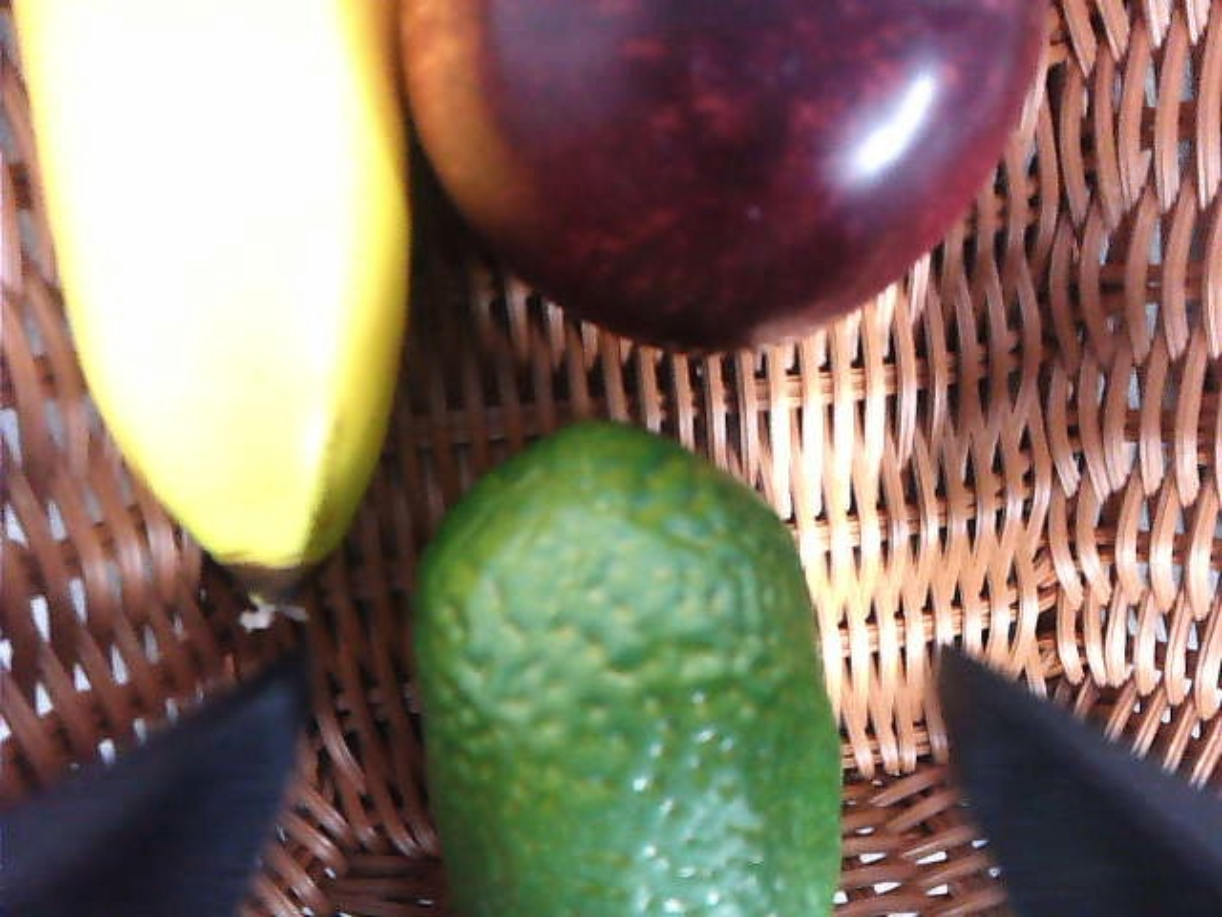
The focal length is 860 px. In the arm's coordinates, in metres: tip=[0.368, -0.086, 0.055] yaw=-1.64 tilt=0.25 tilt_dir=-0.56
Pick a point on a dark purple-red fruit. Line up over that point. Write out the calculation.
Dark purple-red fruit: at (726, 155)
Where the gripper would land: (632, 667)
Error right in the image ≈ 0.005 m
Error up in the image ≈ 0.062 m
Image right, in the arm's axes = (cos(yaw), sin(yaw)) = (cos(-1.64), sin(-1.64)) = (-0.069, -0.998)
Image up, in the arm's axes = (-sin(yaw), cos(yaw)) = (0.998, -0.069)
Move = error right · image right + error up · image up = 0.005 · (-0.069, -0.998) + 0.062 · (0.998, -0.069) = (0.062, -0.009) m
Target = tip + move = (0.368, -0.086) + (0.062, -0.009) = (0.430, -0.095) m
Length of the move = √(0.062² + (-0.009)²) = 0.063 m
Lined up before the move (within 0.02 m)? 0.063 ≥ 0.02, so no
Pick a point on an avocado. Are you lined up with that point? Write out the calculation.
Avocado: at (623, 688)
Where the gripper would land: (632, 667)
Error right in the image ≈ -0.005 m
Error up in the image ≈ 0.010 m (as if seen from straight overhead; perspective puts the point's pixel below the landing spot)
Image right, in the arm's axes = (cos(yaw), sin(yaw)) = (cos(-1.64), sin(-1.64)) = (-0.069, -0.998)
Image up, in the arm's axes = (-sin(yaw), cos(yaw)) = (0.998, -0.069)
Move = error right · image right + error up · image up = -0.005 · (-0.069, -0.998) + 0.010 · (0.998, -0.069) = (0.010, 0.004) m
Target = tip + move = (0.368, -0.086) + (0.010, 0.004) = (0.378, -0.082) m
Length of the move = √(0.010² + 0.004²) = 0.011 m
Lined up (within 0.02 m)? 0.011 < 0.02, so yes
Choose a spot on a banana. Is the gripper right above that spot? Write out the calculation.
Banana: at (231, 266)
Where the gripper would land: (632, 667)
Error right in the image ≈ -0.046 m
Error up in the image ≈ 0.055 m
Image right, in the arm's axes = (cos(yaw), sin(yaw)) = (cos(-1.64), sin(-1.64)) = (-0.069, -0.998)
Image up, in the arm's axes = (-sin(yaw), cos(yaw)) = (0.998, -0.069)
Move = error right · image right + error up · image up = -0.046 · (-0.069, -0.998) + 0.055 · (0.998, -0.069) = (0.058, 0.042) m
Target = tip + move = (0.368, -0.086) + (0.058, 0.042) = (0.426, -0.044) m
Length of the move = √(0.058² + 0.042²) = 0.072 m
Lined up (within 0.02 m)? 0.072 ≥ 0.02, so no
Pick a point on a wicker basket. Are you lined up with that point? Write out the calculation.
Wicker basket: at (993, 476)
Where the gripper would land: (632, 667)
Error right in the image ≈ 0.067 m
Error up in the image ≈ 0.022 m
Image right, in the arm's axes = (cos(yaw), sin(yaw)) = (cos(-1.64), sin(-1.64)) = (-0.069, -0.998)
Image up, in the arm's axes = (-sin(yaw), cos(yaw)) = (0.998, -0.069)
Move = error right · image right + error up · image up = 0.067 · (-0.069, -0.998) + 0.022 · (0.998, -0.069) = (0.017, -0.068) m
Target = tip + move = (0.368, -0.086) + (0.017, -0.068) = (0.385, -0.154) m
Length of the move = √(0.017² + (-0.068)²) = 0.070 m
Lined up (within 0.02 m)? 0.070 ≥ 0.02, so no
